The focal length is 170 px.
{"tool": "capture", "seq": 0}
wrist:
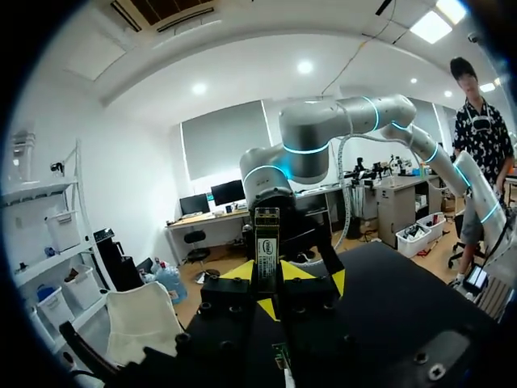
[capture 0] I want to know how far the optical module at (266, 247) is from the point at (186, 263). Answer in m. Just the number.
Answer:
3.05
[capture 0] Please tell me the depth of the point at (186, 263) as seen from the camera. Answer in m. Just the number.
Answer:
2.57
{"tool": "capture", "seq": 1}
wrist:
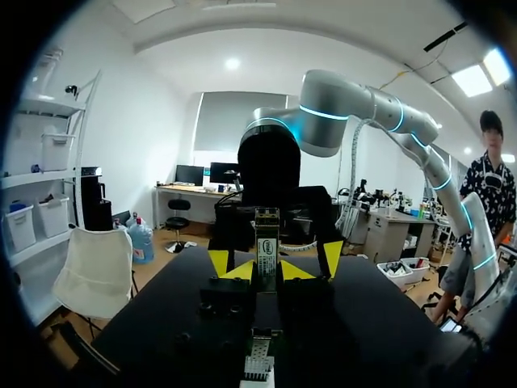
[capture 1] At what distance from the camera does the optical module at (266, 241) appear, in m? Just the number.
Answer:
0.11
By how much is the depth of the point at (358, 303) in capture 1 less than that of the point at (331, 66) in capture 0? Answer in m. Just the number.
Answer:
1.52
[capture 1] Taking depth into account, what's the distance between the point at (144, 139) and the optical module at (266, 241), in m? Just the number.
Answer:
2.69
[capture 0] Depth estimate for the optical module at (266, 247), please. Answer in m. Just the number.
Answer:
0.11
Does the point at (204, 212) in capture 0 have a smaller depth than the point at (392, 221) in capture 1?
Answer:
no
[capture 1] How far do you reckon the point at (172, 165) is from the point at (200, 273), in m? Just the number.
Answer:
2.95
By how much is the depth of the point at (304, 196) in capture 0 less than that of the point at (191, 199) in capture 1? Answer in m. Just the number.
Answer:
0.47
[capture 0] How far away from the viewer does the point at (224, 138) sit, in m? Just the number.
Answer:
2.91
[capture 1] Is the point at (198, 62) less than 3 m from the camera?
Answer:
yes
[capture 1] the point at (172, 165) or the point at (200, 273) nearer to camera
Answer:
point at (200, 273)
